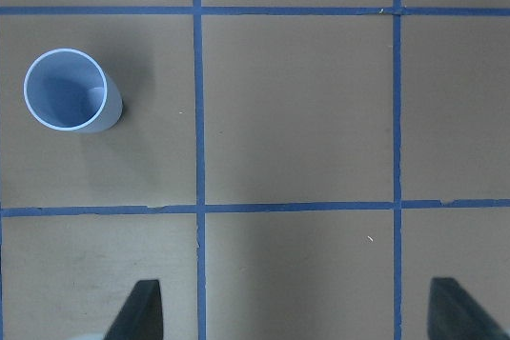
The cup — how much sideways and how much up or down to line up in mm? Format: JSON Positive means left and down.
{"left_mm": 238, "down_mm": -61}
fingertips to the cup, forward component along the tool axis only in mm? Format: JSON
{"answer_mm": 363}
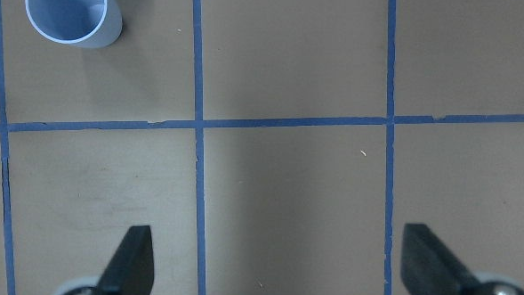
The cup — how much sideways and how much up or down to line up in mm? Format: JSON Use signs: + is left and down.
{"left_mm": 222, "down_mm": -112}
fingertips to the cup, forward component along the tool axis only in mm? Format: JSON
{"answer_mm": 349}
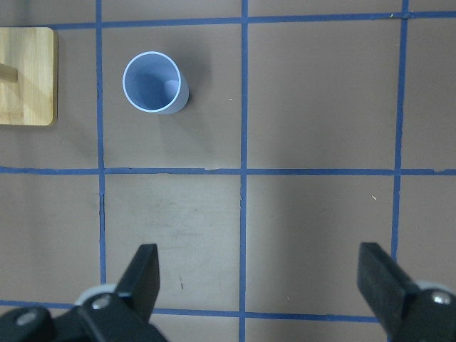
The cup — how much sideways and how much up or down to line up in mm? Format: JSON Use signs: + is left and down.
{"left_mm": 145, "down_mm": -90}
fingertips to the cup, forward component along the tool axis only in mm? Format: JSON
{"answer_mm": 394}
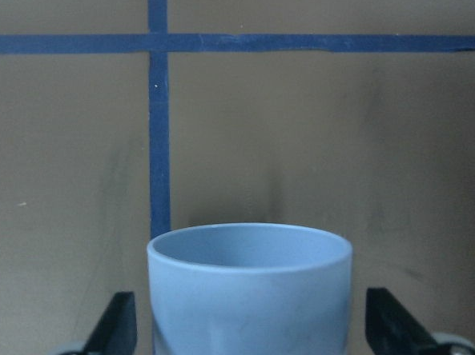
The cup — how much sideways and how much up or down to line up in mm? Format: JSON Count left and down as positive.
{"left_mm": 6, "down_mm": -26}
